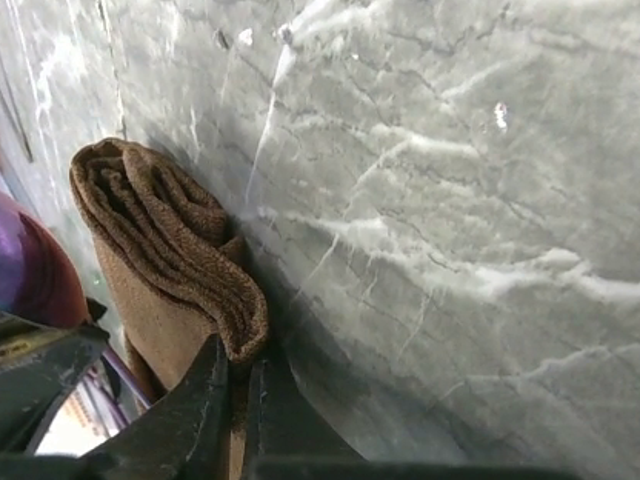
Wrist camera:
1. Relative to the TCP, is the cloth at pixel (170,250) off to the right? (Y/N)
N
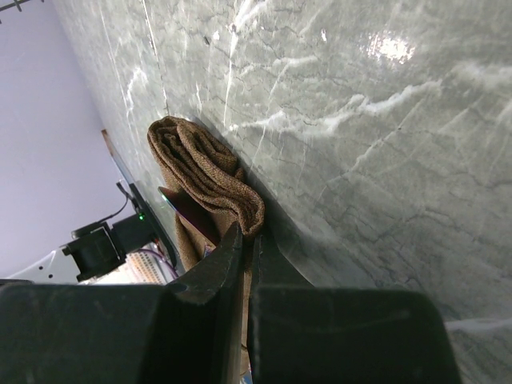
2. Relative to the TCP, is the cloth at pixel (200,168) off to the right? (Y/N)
N
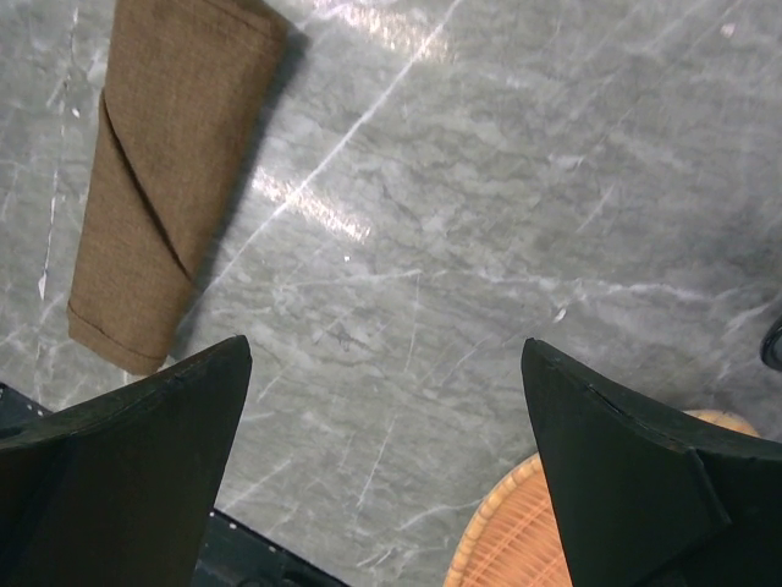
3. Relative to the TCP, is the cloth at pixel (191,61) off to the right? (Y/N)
N
